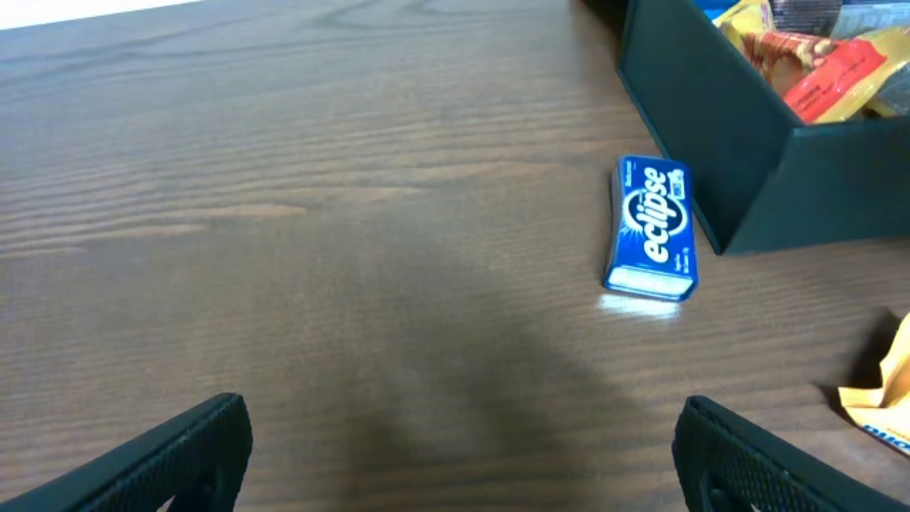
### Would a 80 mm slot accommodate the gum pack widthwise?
yes

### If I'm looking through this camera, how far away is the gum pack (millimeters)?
222 mm

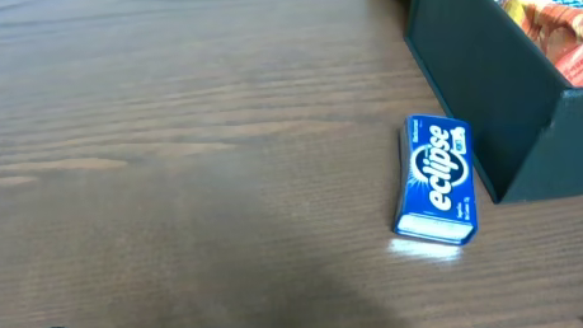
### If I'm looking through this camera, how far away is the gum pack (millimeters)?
222 mm

